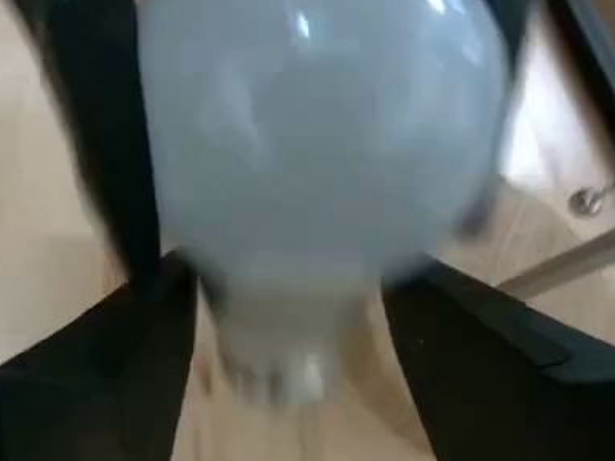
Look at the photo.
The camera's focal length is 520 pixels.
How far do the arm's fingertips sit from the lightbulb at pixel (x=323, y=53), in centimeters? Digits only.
5.6
